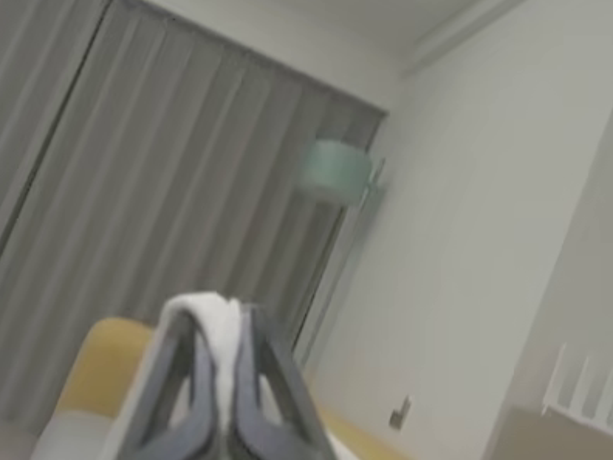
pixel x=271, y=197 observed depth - 3.7 m
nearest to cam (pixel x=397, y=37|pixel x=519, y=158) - pixel x=519, y=158
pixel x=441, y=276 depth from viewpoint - 2.4 m
